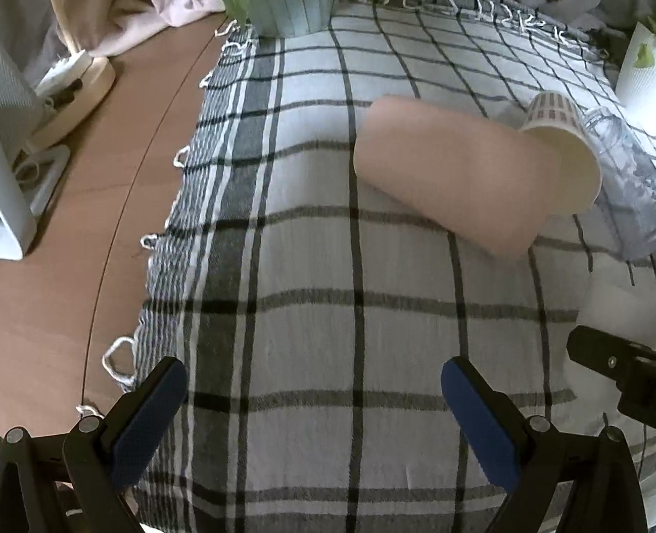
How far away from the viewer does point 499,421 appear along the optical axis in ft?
0.224

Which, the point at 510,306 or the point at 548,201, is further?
the point at 510,306

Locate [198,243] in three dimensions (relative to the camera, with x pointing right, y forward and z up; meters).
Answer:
(-0.081, 0.182, 0.015)

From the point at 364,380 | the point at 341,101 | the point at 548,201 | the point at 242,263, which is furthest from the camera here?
the point at 341,101

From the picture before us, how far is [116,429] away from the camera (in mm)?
60

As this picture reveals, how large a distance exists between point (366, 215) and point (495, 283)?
0.089 metres

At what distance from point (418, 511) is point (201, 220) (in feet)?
0.708

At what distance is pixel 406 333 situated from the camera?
15.8 centimetres

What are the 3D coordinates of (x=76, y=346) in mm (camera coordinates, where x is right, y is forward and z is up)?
(-179, 162, -57)

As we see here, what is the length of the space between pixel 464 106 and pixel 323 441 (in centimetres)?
27.2

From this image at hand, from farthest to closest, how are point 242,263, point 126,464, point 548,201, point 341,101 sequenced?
point 341,101, point 242,263, point 548,201, point 126,464

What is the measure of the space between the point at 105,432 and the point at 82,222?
224 millimetres

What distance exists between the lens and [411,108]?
0.469 ft

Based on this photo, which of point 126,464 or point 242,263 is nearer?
point 126,464

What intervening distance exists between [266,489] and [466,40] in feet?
1.548

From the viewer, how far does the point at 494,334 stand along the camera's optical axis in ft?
0.511

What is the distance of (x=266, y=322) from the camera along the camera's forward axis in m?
0.163

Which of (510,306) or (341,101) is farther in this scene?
(341,101)

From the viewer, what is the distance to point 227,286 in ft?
0.559

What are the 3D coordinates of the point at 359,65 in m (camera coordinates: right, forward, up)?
(0.032, 0.251, 0.192)

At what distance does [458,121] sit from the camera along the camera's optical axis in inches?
5.29

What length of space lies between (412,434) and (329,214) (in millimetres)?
133

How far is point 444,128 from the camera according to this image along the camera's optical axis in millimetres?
135
